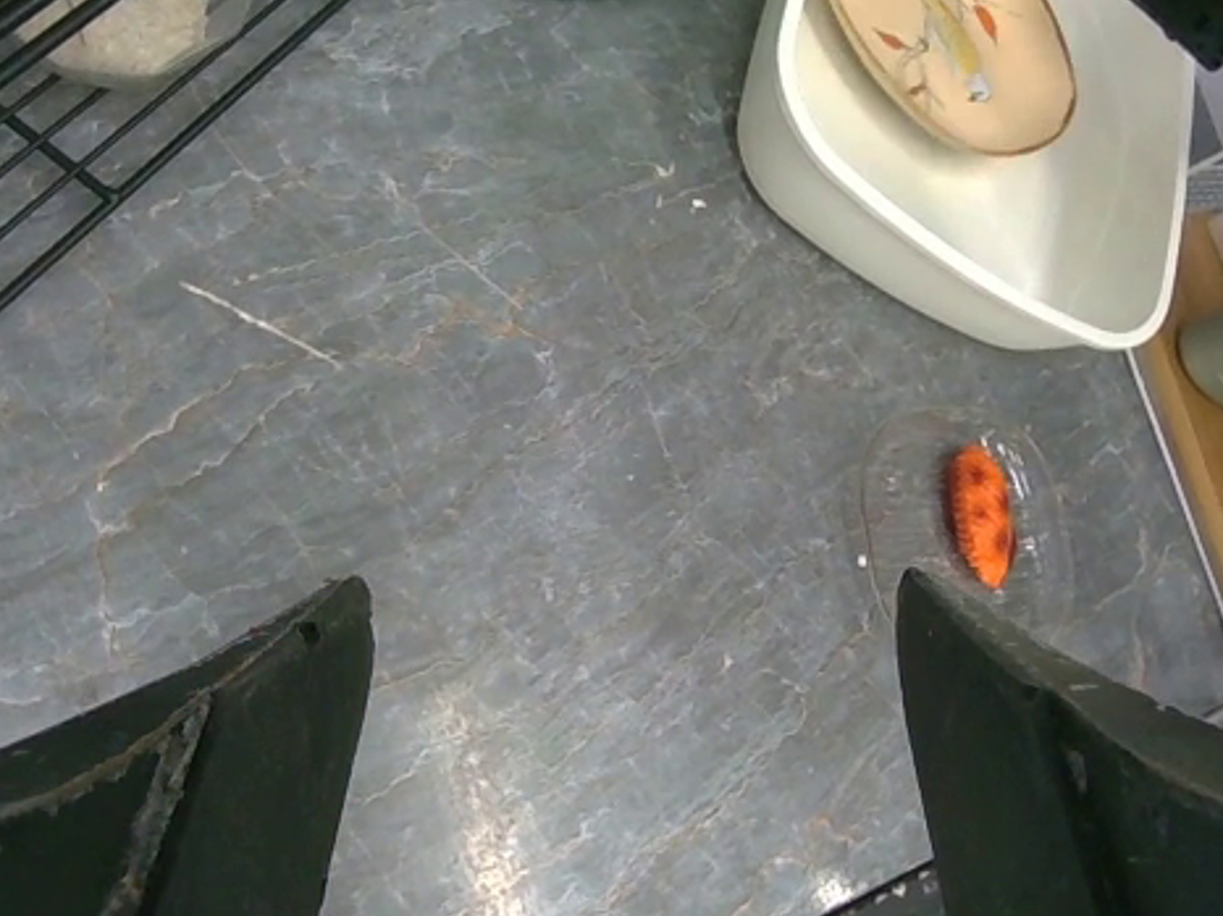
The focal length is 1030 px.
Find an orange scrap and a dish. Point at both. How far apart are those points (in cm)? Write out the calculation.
Orange scrap: at (977, 486), depth ≈ 55.1 cm
Dish: at (940, 9), depth ≈ 64.3 cm
Offset across the image ≈ 29.9 cm
Depth offset = 64.3 − 55.1 = 9.2 cm
Total distance = √(offset across the image² + depth offset²) = √(29.9² + 9.2²) = 31.3 cm
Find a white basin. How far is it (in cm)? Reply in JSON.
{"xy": [1045, 250], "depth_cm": 64.8}
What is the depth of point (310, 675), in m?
0.12
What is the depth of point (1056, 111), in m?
0.65
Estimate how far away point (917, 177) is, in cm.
61.5
